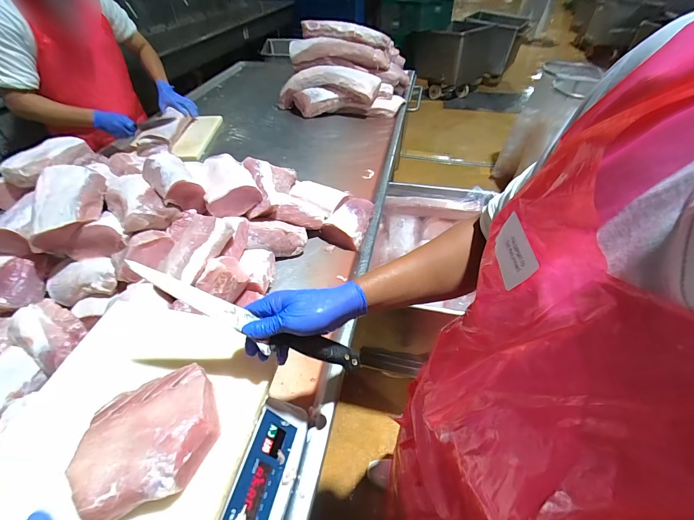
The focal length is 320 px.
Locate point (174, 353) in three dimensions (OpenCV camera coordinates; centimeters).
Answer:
(-25.5, 13.7, 47.2)

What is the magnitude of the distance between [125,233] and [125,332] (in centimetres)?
27.8

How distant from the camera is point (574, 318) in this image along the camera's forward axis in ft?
0.58

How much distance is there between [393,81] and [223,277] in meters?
1.34

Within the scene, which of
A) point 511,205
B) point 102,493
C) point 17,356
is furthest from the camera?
point 17,356

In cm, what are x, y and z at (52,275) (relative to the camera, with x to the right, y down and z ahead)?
(-66.3, 3.5, 71.9)

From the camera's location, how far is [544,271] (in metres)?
0.21

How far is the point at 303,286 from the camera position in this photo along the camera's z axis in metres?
0.82

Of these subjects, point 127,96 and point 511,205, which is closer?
point 511,205

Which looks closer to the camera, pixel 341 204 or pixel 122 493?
pixel 122 493

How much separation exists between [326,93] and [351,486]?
1.61 metres

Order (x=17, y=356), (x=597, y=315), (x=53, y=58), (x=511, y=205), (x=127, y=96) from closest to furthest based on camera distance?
(x=597, y=315), (x=511, y=205), (x=17, y=356), (x=53, y=58), (x=127, y=96)

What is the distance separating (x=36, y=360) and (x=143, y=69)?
1.21 meters

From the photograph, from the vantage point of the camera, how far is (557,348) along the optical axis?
0.17 m

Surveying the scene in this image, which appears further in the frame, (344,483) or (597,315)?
(344,483)

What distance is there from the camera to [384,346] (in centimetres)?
128.6

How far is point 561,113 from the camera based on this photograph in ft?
6.63

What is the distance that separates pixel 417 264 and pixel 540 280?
21.7 centimetres

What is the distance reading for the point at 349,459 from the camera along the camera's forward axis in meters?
1.26

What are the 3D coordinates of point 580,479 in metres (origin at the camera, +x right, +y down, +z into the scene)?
(0.091, 0.086, 0.125)

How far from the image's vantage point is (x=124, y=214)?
26.56 inches

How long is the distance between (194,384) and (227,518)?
176 mm

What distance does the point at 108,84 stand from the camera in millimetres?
1191
